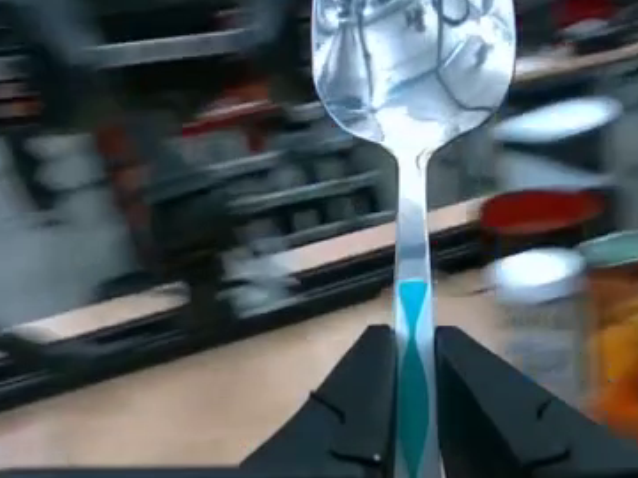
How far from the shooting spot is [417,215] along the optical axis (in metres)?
0.105

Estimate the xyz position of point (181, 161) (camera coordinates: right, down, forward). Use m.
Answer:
(-0.121, -0.069, 0.520)

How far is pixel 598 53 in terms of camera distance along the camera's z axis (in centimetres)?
216.6

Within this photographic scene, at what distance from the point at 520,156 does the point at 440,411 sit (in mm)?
2093

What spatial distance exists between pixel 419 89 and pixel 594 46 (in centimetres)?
246.8

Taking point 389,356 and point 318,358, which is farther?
point 318,358

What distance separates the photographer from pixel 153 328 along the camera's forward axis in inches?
22.66

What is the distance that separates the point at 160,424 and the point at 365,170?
182.9cm

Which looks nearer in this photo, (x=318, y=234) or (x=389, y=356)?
(x=389, y=356)

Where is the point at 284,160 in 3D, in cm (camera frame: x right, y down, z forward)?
(-12.4, -29.4, 216.2)

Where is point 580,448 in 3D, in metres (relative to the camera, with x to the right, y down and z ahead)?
(0.028, 0.022, 0.059)

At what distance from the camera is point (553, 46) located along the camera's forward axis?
7.869 ft

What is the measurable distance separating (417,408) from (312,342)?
0.437 meters

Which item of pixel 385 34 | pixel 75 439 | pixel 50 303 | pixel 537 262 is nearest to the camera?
pixel 385 34

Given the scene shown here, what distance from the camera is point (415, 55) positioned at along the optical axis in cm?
11.1

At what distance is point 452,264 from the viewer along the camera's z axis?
57.9cm

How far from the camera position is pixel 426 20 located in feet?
0.367

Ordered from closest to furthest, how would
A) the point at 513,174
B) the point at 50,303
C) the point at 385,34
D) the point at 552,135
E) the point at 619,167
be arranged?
the point at 385,34 → the point at 552,135 → the point at 513,174 → the point at 50,303 → the point at 619,167

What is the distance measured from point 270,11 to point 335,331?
1.062 ft

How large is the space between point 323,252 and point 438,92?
56.5 centimetres

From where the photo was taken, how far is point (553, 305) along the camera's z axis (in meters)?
0.319

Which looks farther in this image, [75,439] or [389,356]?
[75,439]

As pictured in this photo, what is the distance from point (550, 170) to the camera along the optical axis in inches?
77.38
